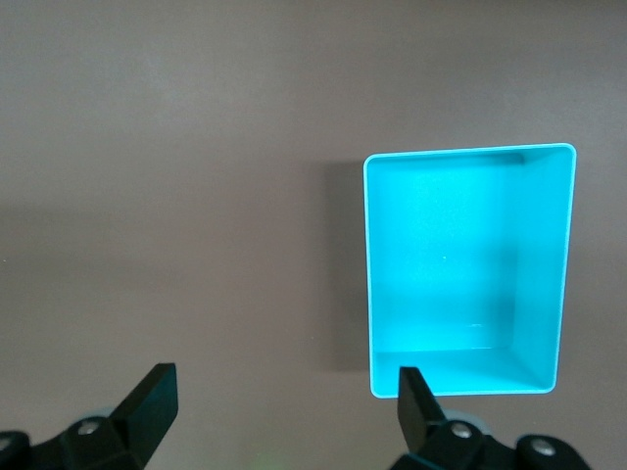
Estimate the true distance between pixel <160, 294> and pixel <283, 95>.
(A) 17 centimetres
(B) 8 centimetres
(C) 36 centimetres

(C) 36 centimetres

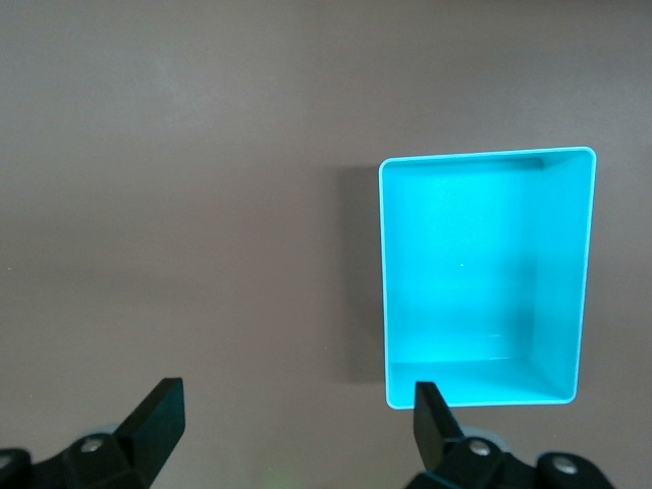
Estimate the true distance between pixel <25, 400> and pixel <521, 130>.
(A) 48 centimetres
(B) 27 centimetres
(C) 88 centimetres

(C) 88 centimetres

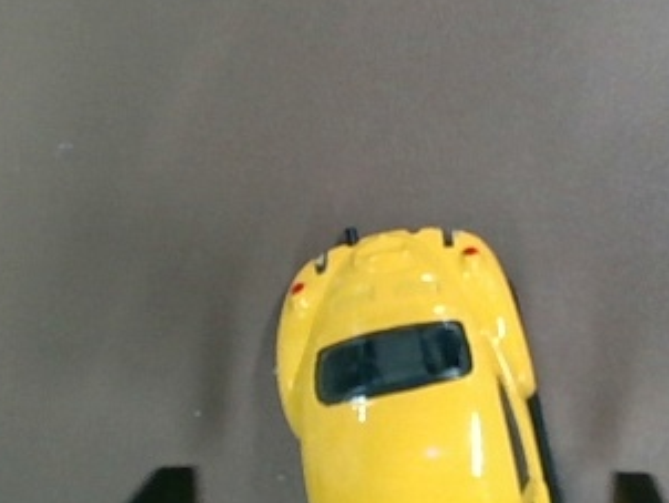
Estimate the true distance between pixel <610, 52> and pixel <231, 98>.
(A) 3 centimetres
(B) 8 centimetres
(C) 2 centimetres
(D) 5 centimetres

(B) 8 centimetres

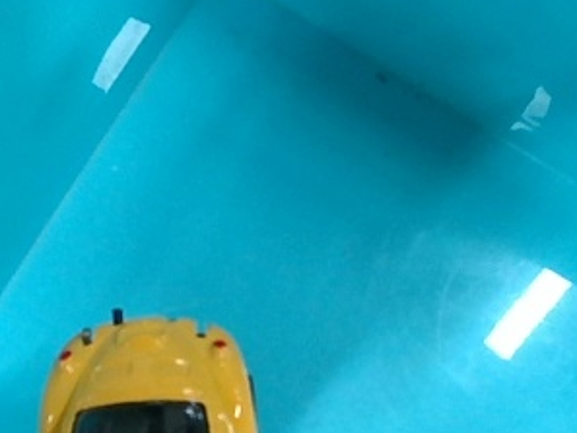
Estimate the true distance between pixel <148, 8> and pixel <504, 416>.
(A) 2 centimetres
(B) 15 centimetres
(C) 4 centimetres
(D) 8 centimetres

(B) 15 centimetres

